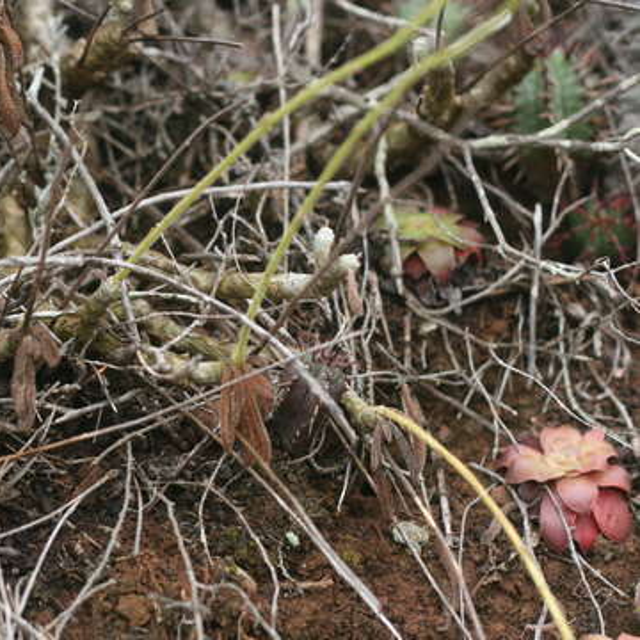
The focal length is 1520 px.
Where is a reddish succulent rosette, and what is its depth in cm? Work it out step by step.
Position in the image: (575, 486)
Endpoints: (532, 440), (623, 541)
Size in the image = sqrt((623 - 532)**2 + (541 - 440)**2) = 136 px
Real size ~ 5.0 cm
Distance from the camera = focal length * real size / size in the image = 1520 * 5.0 / 136 = 55.9 cm
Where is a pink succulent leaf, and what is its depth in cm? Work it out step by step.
Position in the image: (530, 466)
Endpoints: (511, 463), (562, 473)
Size in the image = sqrt((562 - 511)**2 + (473 - 463)**2) = 52 px
Real size ~ 1.9 cm
Distance from the camera = focal length * real size / size in the image = 1520 * 1.9 / 52 = 55.5 cm
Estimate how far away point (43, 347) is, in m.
0.50
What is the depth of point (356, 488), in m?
0.56
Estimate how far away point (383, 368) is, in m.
0.60
